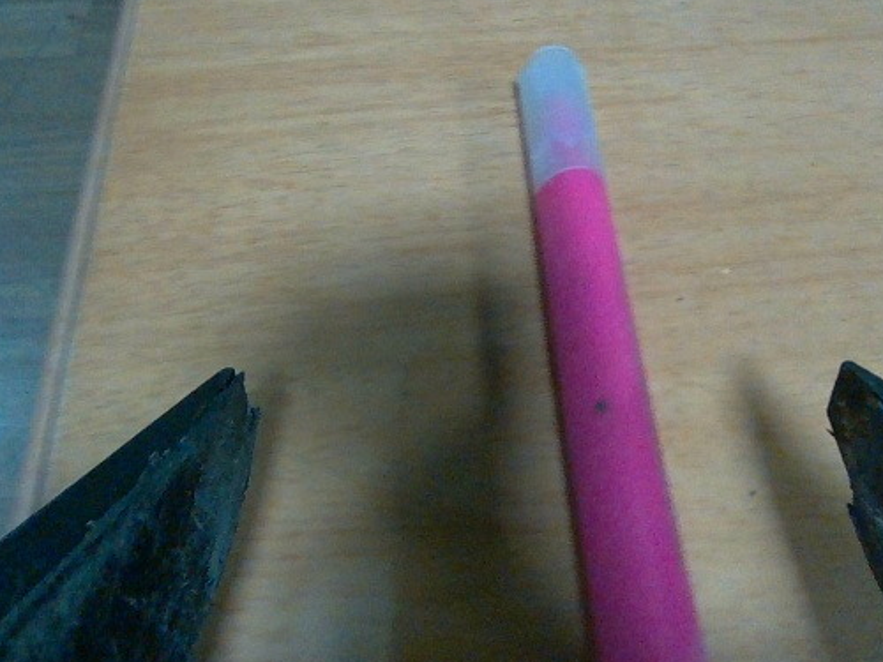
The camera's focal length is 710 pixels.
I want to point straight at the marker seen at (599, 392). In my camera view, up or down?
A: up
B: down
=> B
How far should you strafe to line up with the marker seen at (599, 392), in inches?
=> Right by 0.5 inches.
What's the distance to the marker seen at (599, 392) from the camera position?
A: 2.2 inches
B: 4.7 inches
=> B
